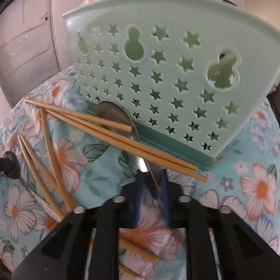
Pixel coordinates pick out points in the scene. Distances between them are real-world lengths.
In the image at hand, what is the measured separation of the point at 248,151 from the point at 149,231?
12.7 centimetres

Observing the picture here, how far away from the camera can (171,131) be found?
0.111 metres

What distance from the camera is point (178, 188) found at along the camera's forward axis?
0.274 ft

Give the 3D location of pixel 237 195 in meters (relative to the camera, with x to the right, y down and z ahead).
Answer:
(0.083, 0.049, 0.084)

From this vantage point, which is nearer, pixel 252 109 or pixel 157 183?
pixel 252 109

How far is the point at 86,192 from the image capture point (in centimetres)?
9.2

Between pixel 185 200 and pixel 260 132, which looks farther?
pixel 260 132

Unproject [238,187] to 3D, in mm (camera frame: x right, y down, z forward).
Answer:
(87, 43, 89)

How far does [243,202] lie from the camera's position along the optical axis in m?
0.079

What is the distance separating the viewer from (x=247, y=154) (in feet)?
0.348

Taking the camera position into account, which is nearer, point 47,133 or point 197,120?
point 197,120

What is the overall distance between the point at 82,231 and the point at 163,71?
0.104 metres

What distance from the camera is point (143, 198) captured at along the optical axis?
0.092m

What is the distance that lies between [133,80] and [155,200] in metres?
0.091

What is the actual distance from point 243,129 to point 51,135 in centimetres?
21.9

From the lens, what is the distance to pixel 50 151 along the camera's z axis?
0.105 m

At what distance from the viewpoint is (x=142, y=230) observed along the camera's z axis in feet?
0.253
